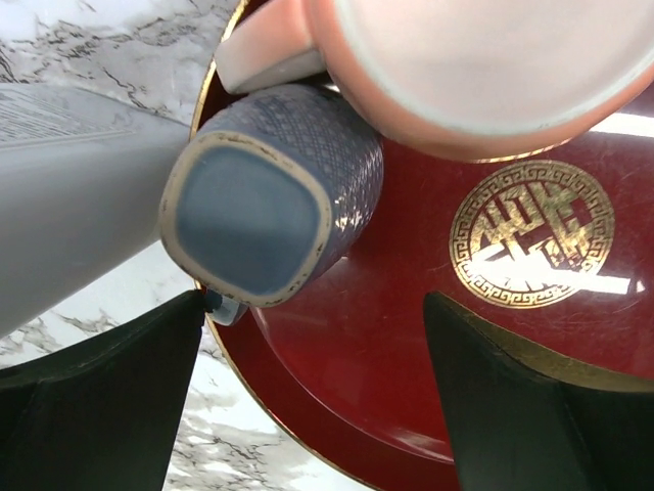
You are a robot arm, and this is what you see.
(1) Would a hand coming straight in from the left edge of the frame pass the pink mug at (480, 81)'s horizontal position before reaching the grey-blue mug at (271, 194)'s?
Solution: no
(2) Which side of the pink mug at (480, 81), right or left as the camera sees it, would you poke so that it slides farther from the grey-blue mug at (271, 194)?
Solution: left
